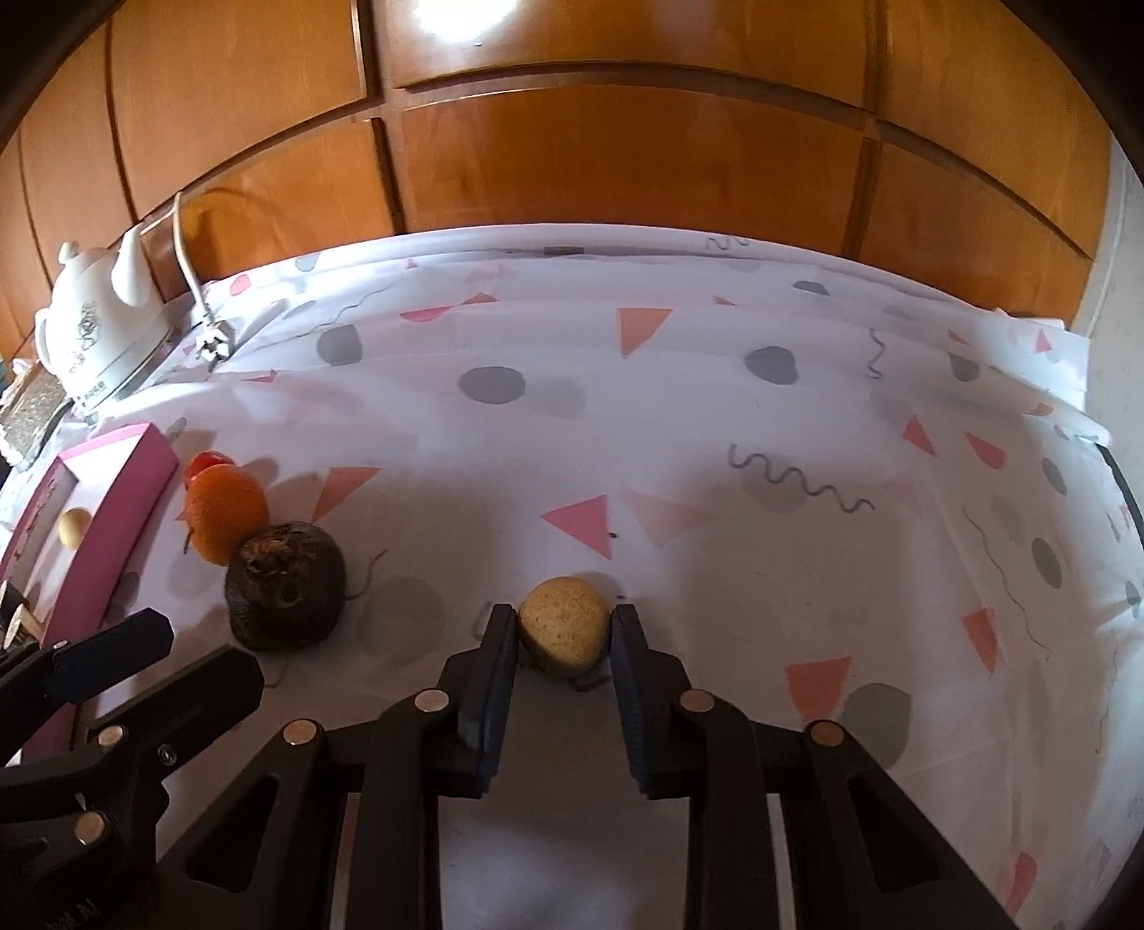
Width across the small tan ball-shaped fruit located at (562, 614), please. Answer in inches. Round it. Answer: about 1 inch
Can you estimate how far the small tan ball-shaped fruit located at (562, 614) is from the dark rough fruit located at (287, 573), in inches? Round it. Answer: about 3 inches
